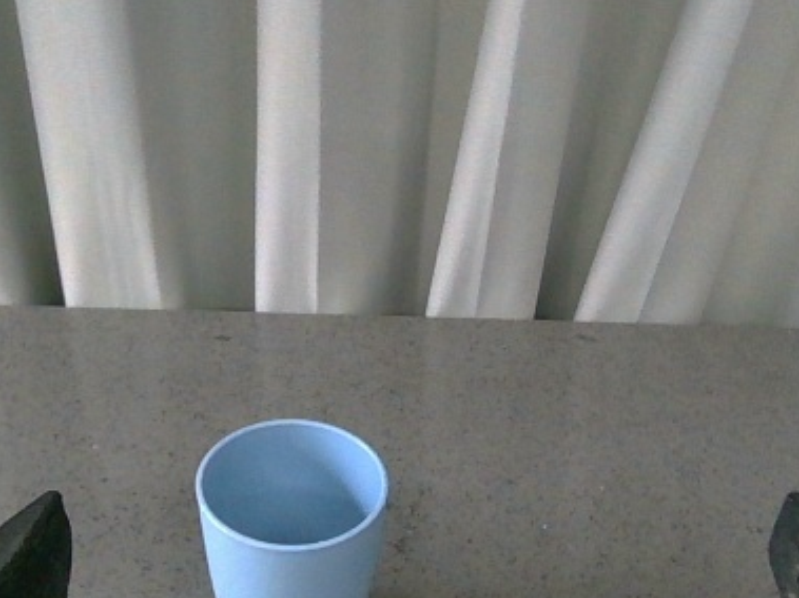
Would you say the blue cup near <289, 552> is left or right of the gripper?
Left.
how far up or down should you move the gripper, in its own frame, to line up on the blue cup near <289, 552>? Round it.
Down: 0.15m.
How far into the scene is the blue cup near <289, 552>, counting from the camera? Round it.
0.31m.
